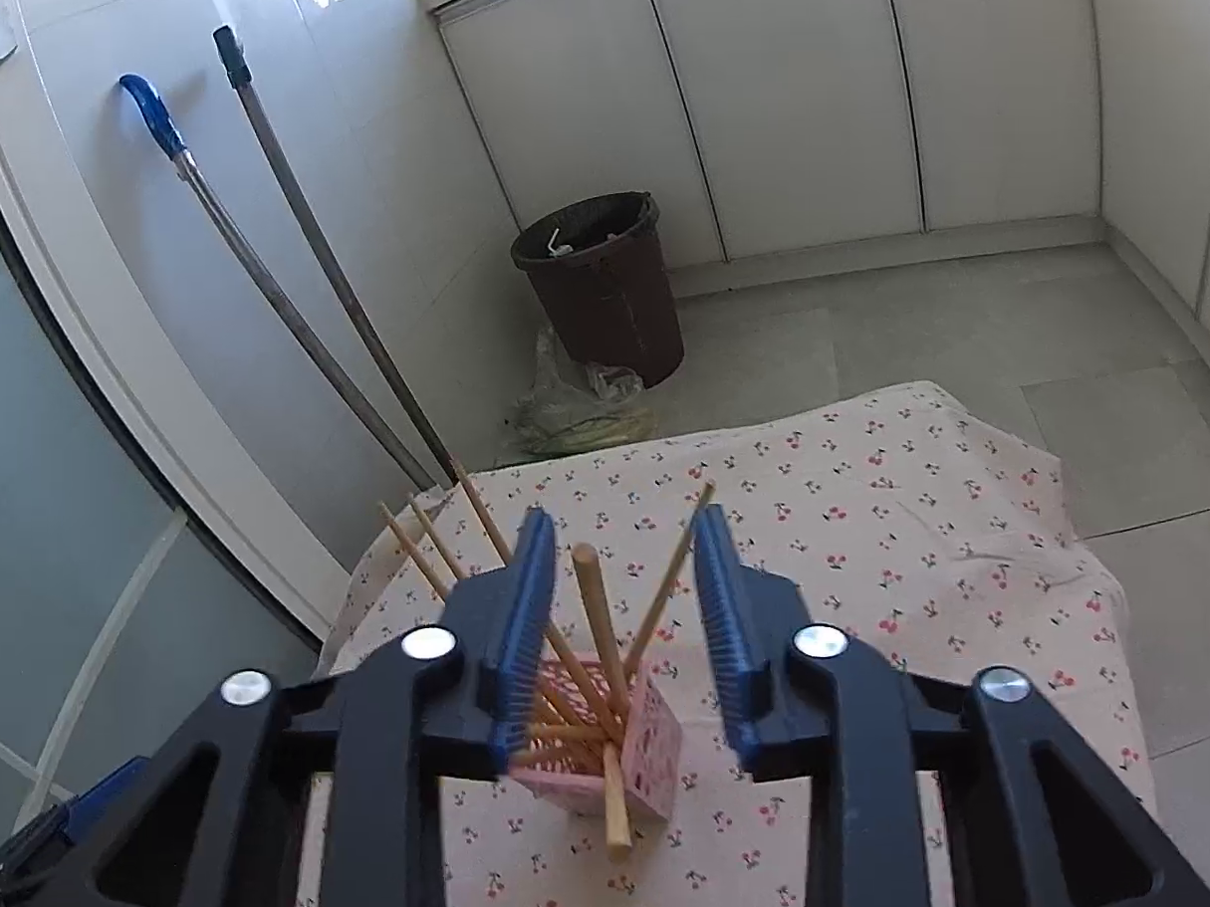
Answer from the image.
| distant one of the brown bin, the cloth | the brown bin |
| the brown bin width | 21.6 centimeters |
| the pink holder distance from lens | 28.6 centimeters |
| measured distance the pink holder located at [649, 759] to the cloth located at [921, 530] | 25.1 centimeters |
